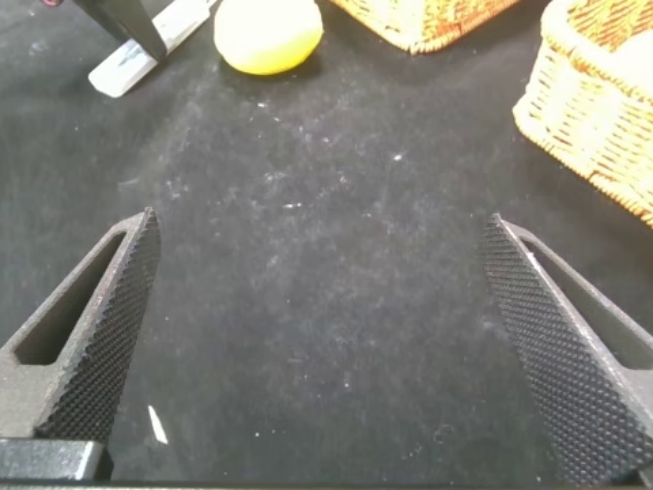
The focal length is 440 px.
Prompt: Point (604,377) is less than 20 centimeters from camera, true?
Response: Yes

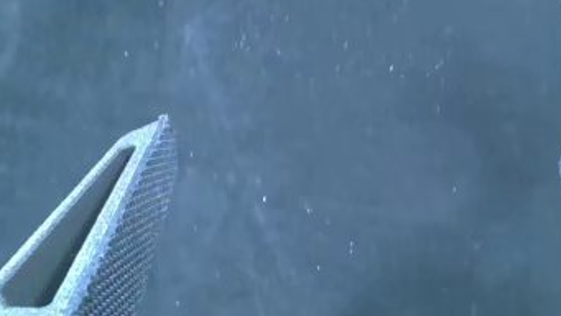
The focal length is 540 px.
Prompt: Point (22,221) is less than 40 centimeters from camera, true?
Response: Yes

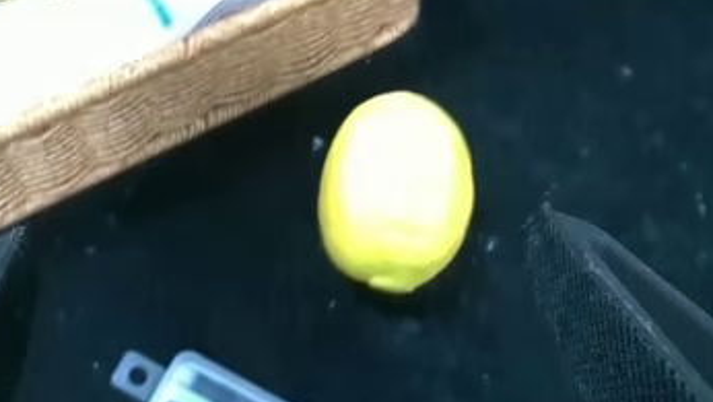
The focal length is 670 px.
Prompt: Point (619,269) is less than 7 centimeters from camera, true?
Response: No

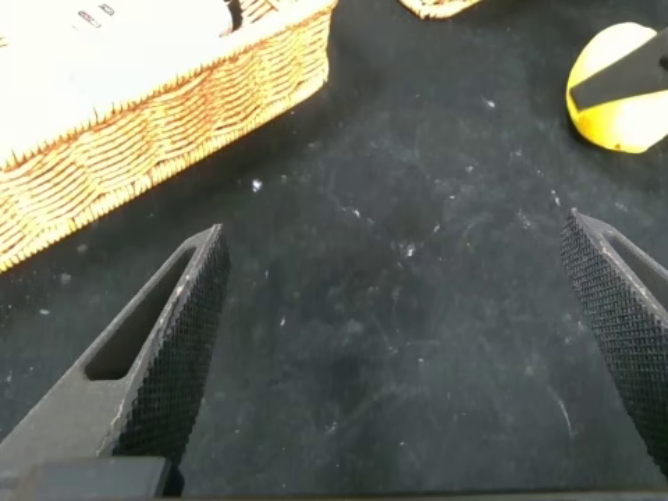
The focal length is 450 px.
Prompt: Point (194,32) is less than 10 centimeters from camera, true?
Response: No

